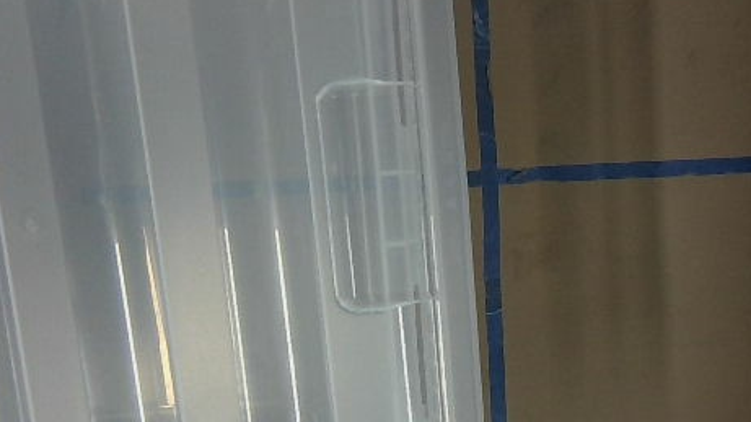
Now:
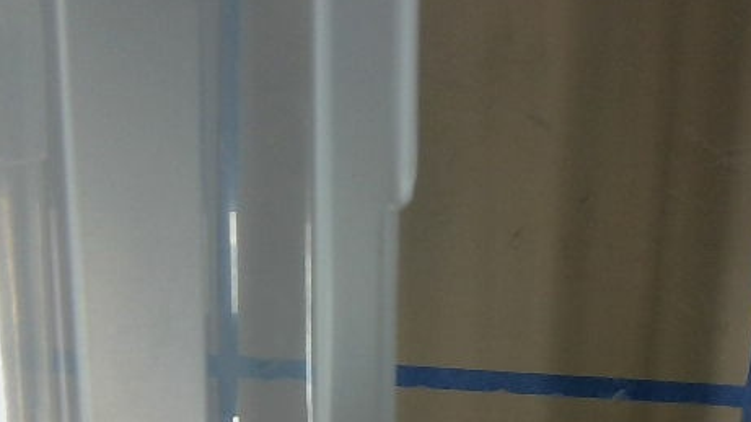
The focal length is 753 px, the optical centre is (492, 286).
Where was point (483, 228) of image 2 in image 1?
[666, 54]
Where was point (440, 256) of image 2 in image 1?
[637, 78]
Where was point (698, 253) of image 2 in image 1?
out of view
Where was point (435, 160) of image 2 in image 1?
[629, 8]
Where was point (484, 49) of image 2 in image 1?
out of view
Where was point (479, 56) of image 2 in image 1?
out of view
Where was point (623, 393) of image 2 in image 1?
out of view
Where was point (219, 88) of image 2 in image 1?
out of view
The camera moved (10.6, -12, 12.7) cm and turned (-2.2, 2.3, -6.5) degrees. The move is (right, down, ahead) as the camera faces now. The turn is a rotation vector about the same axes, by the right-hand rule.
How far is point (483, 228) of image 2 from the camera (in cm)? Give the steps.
In image 1: (666, 54)
Lens distortion: small
Corrected for the turn = (666, 54) rotated by (2.2, -2.3, 6.5) degrees = (663, 44)
Disparity in y = 44 − 228 = -184 px
Pixels from centre = 44 − 286 = -242 px
Depth = (focal length × move down − pixels from centre × move ahead) ÷ disparity = (753 × (-12) − (-242) × 12.7) ÷ (-184) = (-9036 − (-3073.4)) ÷ (-184) = -5962.6 ÷ (-184) = 32.4 cm
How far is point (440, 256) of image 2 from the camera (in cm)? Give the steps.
In image 1: (637, 78)
Lens distortion: small
Corrected for the turn = (637, 78) rotated by (2.2, -2.3, 6.5) degrees = (632, 64)
Disparity in x = 632 − 440 = 192 px
Pixels from centre = 632 − 492 = 140 px
Depth = (focal length × move right − pixels from centre × move ahead) ÷ disparity = (753 × 10.6 − 140 × 12.7) ÷ 192 = (7981.8 − 1778) ÷ 192 = 6203.8 ÷ 192 = 32.3 cm
